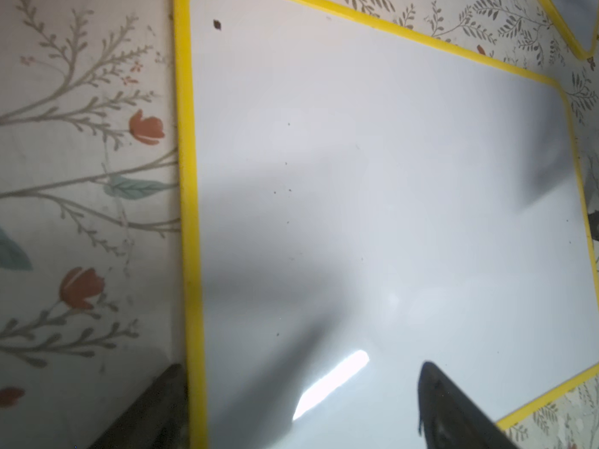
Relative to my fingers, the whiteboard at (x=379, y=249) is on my right.
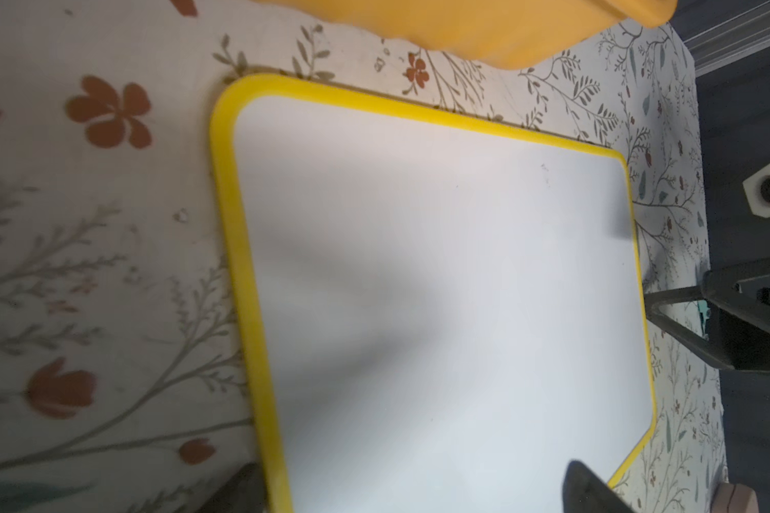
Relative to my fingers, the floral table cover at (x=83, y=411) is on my left.
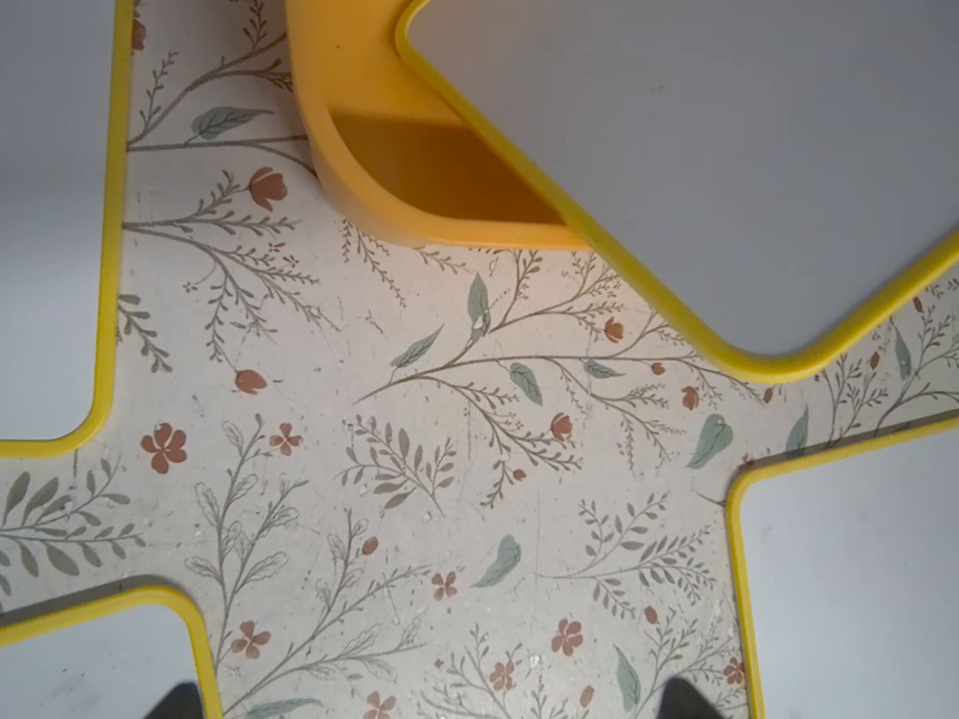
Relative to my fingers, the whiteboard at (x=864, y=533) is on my right.
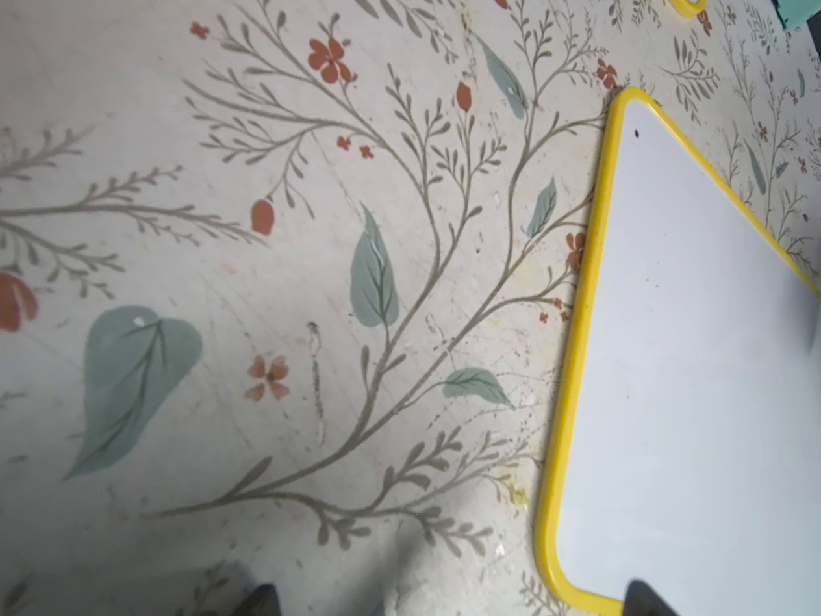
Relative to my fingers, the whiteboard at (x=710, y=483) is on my right.
